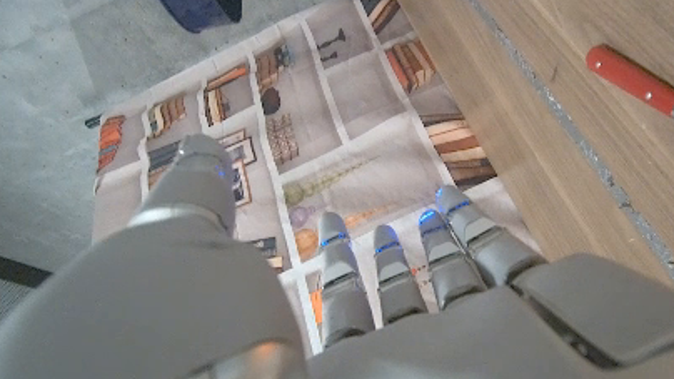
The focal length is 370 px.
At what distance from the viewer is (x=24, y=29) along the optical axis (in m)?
0.985

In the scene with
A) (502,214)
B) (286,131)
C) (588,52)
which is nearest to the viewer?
(588,52)

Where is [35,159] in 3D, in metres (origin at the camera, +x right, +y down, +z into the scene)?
(-0.835, -0.068, 1.217)

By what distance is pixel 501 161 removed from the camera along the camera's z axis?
60.2 cm

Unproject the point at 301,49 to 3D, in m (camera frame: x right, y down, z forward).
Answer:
(-0.081, -0.324, 1.015)

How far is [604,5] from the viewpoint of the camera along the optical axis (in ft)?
0.870

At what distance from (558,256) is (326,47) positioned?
72.6cm

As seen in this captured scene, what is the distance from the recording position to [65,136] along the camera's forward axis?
118.8 centimetres

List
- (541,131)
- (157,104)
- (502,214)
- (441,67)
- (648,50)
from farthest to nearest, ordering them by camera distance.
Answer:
(157,104)
(441,67)
(502,214)
(541,131)
(648,50)

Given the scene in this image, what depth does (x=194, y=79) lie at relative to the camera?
3.584 feet

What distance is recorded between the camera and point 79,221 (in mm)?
1416

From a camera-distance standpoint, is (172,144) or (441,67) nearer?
(441,67)

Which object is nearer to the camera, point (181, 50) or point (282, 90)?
point (282, 90)

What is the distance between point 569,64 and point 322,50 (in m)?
0.729

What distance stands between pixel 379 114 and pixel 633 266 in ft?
1.850

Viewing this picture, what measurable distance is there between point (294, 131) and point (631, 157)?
67.6cm

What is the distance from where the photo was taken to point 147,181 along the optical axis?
941 millimetres

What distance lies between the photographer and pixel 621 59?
10.12 inches

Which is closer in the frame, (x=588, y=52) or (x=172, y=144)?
(x=588, y=52)

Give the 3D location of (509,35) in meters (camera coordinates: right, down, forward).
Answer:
(0.204, -0.165, 0.429)

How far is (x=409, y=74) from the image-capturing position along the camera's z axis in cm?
84.2

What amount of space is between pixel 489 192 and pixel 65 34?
1.016 m

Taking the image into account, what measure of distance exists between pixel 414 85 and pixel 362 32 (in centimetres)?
24.1
